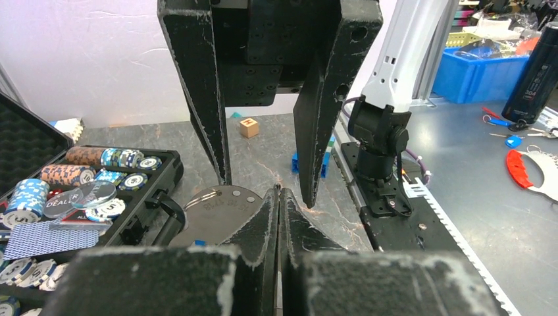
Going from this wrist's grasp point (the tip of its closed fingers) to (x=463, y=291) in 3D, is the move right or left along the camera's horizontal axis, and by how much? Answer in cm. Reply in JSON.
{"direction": "right", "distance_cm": 2.1}

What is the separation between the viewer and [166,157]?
0.493m

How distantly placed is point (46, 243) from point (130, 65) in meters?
0.453

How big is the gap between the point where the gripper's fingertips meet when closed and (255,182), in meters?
0.372

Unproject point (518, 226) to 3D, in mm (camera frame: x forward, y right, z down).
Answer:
(426, 354, 102)

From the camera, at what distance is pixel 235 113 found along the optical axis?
729mm

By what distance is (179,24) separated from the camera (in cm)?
11.3

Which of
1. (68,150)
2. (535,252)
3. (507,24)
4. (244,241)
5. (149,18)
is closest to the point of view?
(244,241)

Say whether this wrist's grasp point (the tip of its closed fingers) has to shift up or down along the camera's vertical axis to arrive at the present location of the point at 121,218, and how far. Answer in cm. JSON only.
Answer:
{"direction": "down", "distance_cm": 6.1}

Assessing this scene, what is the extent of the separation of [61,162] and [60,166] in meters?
0.044

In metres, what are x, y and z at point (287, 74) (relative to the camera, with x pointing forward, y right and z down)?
(0.185, 0.003, -0.055)

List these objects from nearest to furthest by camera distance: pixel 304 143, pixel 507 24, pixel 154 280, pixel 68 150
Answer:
pixel 154 280
pixel 304 143
pixel 68 150
pixel 507 24

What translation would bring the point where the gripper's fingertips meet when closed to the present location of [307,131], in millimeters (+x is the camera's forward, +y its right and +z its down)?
(26, 17, -35)

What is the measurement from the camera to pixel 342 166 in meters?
0.550

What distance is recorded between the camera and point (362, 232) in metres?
0.427

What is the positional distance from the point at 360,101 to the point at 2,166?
1.890 feet

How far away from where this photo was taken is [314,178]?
17.6cm

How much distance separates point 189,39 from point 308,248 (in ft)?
0.319

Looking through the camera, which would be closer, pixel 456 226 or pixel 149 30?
pixel 456 226

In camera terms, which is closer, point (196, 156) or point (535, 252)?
point (535, 252)

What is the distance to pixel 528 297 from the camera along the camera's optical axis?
0.342 metres

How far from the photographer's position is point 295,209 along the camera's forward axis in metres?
0.114

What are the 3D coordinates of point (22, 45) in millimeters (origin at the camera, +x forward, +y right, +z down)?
(605, -560, -242)

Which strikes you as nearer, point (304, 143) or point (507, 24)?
point (304, 143)

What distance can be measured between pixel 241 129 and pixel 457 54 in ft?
1.933

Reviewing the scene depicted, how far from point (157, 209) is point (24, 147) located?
280 mm

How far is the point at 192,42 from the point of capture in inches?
4.75
